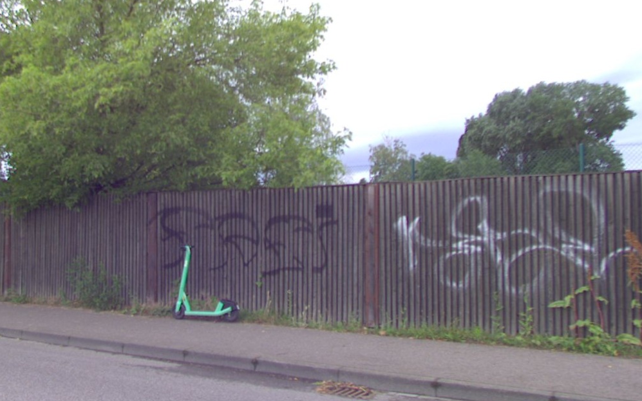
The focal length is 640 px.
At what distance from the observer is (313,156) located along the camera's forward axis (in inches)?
409

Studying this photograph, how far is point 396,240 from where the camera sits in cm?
927

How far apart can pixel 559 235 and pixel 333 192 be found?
9.73 ft

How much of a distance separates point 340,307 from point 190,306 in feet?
7.62

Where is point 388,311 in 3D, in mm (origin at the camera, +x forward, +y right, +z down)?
(9262, 900, 1498)

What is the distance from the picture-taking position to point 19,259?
12455 millimetres

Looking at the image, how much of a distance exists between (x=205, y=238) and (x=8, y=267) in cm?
514

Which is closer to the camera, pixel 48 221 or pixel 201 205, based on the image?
pixel 201 205

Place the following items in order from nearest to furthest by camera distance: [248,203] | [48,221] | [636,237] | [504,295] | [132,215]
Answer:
[636,237]
[504,295]
[248,203]
[132,215]
[48,221]

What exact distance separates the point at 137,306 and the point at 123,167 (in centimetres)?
267

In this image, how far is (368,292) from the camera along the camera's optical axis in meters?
9.45

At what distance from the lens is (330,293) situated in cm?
967

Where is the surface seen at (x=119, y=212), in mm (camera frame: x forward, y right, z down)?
(11346, -3680, 208)

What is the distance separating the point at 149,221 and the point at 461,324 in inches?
213

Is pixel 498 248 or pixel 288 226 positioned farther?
pixel 288 226

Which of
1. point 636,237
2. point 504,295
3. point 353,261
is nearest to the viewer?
point 636,237

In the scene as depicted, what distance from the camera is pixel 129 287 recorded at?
11.1 m

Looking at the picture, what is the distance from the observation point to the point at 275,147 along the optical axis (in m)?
9.14

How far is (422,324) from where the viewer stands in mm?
9119

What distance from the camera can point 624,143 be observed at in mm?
12835

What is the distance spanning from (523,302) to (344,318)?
235 cm

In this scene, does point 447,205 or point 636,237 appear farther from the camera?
point 447,205

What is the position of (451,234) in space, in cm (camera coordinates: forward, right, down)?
(900, 168, 44)
